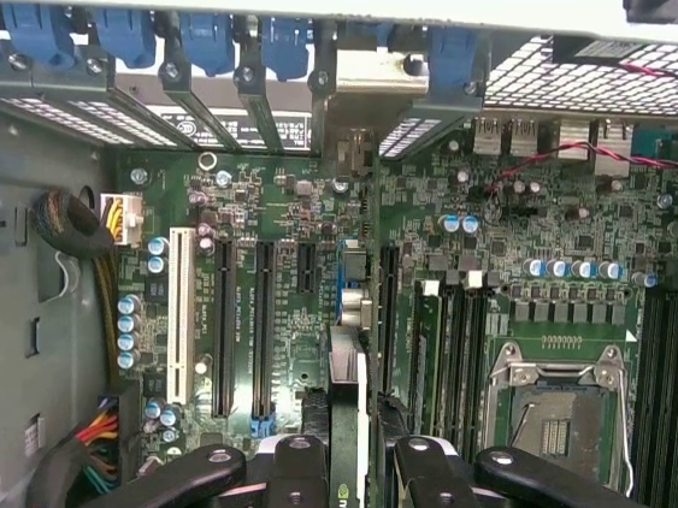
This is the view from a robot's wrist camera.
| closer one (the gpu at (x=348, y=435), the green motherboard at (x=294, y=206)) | The gpu. |
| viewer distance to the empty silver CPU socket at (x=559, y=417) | 25.3 centimetres. |
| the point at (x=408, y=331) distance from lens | 24.5 centimetres. |
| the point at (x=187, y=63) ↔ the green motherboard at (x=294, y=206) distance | 11.8 centimetres. |
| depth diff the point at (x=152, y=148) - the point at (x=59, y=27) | 11.5 centimetres. |
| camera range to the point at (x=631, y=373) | 25.6 centimetres. |
